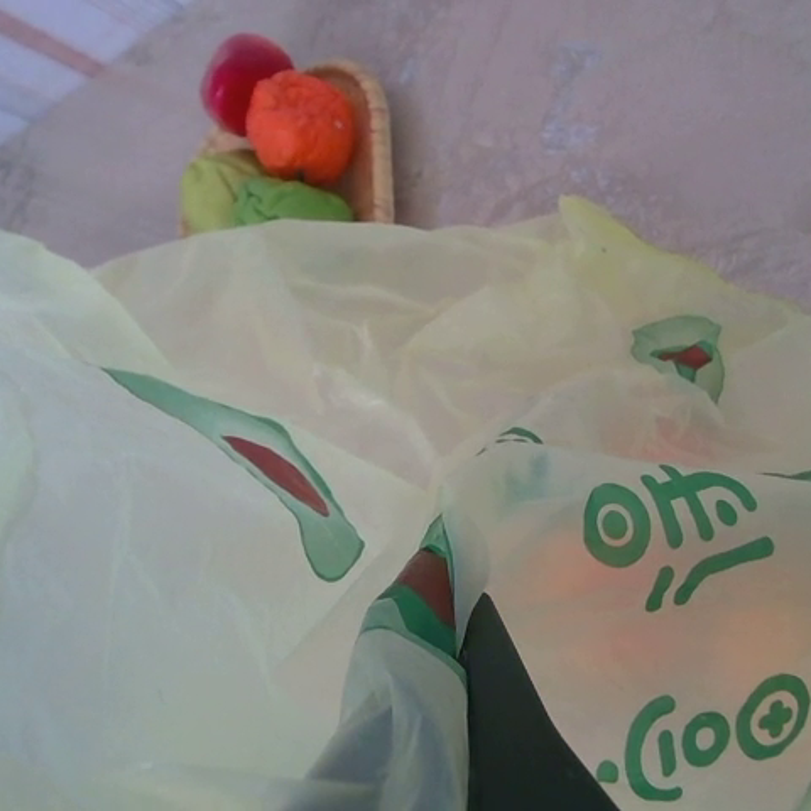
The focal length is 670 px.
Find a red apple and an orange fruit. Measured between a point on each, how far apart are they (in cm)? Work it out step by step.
Red apple: at (244, 59), depth ≈ 37.3 cm
Orange fruit: at (301, 122), depth ≈ 35.8 cm
Offset across the image ≈ 5.5 cm
Depth offset = 37.3 - 35.8 = 1.5 cm
Straight-line distance = sqrt(offset across the image^2 + depth offset^2) = sqrt(5.5^2 + 1.5^2) = 5.7 cm
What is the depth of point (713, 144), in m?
0.29
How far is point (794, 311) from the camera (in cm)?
26.5
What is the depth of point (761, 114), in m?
0.28
